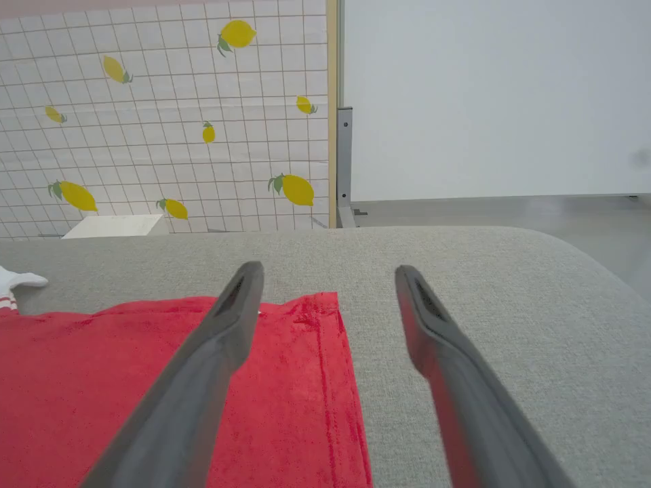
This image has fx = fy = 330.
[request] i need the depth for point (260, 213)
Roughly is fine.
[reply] roughly 92 cm
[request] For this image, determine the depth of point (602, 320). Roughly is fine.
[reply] roughly 28 cm
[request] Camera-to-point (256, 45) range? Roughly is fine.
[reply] roughly 71 cm
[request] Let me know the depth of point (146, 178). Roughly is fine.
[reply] roughly 86 cm
